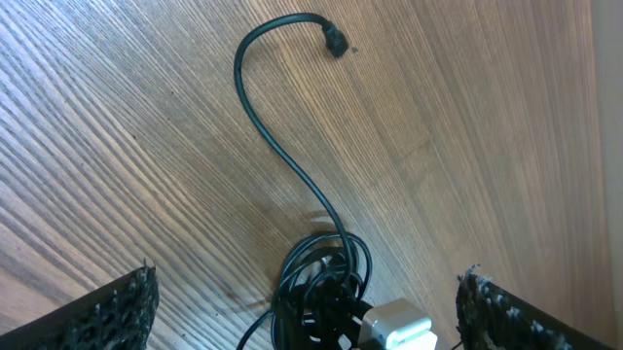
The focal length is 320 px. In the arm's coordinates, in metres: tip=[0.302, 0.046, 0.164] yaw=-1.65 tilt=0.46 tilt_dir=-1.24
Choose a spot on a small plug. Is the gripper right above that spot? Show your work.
Small plug: pixel (334, 35)
Going straight down, the gripper lands at: (218, 159)
Gap right in the picture ≈ 0.101 m
Gap up in the picture ≈ 0.098 m
Picture right, in the arm's axes = (cos(yaw), sin(yaw)) = (cos(-1.65), sin(-1.65)) = (-0.079, -0.997)
Picture up, in the arm's axes = (-sin(yaw), cos(yaw)) = (0.997, -0.079)
Move = gap right × picture right + gap up × picture up = 0.101 × (-0.079, -0.997) + 0.098 × (0.997, -0.079) = (0.090, -0.108) m
New position = tip + move = (0.302, 0.046) + (0.090, -0.108) = (0.392, -0.062) m
Length of the move = √(0.090² + (-0.108)²) = 0.141 m
Lined up (within 0.02 m)? 0.141 ≥ 0.02, so no
